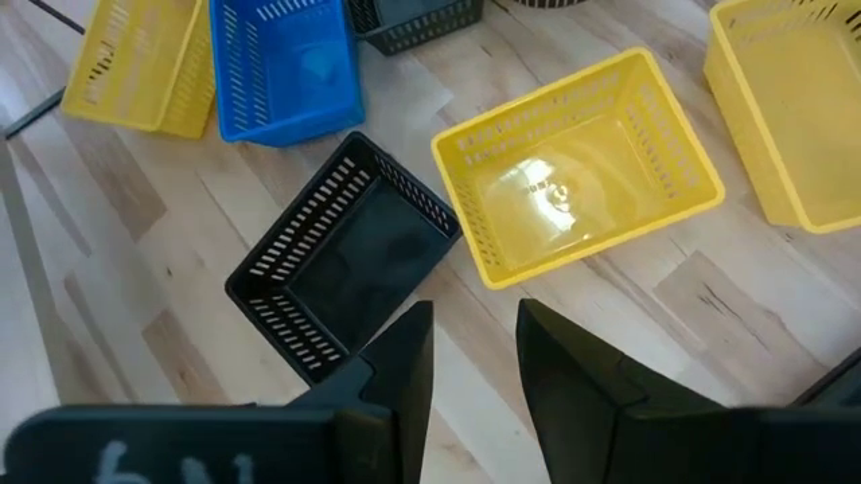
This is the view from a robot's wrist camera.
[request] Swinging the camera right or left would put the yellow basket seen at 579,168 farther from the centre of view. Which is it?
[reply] left
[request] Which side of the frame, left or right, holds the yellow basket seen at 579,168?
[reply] right
